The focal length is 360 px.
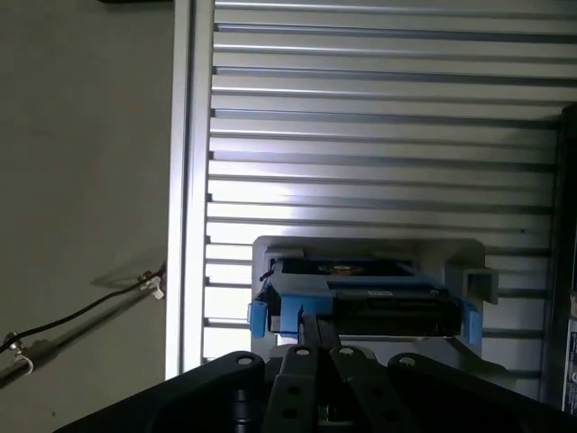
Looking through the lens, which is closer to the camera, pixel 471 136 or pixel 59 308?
pixel 471 136

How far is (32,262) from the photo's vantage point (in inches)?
46.03

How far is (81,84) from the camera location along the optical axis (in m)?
1.16

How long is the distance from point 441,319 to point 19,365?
0.47 m

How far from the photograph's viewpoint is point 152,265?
3.817 feet

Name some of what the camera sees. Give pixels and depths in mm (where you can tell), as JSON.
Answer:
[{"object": "disk", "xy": [379, 302], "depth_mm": 188}, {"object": "cable", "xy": [81, 311]}]

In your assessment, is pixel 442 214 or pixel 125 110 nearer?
pixel 442 214

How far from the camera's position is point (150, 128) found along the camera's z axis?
1.15 metres

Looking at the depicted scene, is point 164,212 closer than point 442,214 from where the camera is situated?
No

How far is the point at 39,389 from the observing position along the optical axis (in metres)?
1.19

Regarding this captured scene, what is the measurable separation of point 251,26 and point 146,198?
3.066 feet

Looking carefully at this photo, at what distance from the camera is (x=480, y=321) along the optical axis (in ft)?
0.59

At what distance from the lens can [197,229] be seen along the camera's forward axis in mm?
339

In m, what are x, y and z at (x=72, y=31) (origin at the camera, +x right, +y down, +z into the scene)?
(-0.706, -0.624, 1.156)

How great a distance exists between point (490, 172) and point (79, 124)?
123.4 centimetres

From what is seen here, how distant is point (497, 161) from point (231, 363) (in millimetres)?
326

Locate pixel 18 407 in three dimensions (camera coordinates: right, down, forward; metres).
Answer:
(-0.908, 0.626, 1.192)

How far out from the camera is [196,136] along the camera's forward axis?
336 mm
